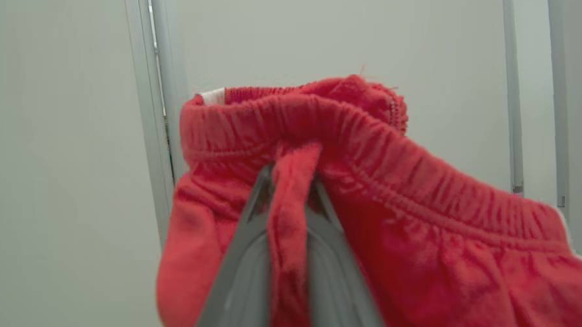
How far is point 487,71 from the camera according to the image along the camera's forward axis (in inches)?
34.72

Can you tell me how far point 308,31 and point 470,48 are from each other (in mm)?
530

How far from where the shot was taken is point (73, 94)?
401 millimetres

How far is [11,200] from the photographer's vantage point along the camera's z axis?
37.0 centimetres

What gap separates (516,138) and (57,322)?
3.866 ft

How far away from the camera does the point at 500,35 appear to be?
90.5 centimetres

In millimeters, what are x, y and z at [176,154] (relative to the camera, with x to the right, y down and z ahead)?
(-171, -13, 471)

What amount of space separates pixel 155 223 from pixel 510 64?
105.7 centimetres

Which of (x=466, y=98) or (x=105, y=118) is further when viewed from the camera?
(x=466, y=98)

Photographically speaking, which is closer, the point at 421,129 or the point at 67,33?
the point at 67,33

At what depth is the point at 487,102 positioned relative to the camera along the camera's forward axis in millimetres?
891

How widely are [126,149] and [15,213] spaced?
144 millimetres

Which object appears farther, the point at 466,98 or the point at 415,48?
the point at 466,98

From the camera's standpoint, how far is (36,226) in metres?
0.383

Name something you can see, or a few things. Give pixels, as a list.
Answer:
- elastic waistband (399, 181)

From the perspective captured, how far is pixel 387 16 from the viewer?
26.44 inches

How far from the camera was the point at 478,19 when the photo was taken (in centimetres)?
84.8

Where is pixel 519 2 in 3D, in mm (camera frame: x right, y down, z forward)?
(700, -495, 921)
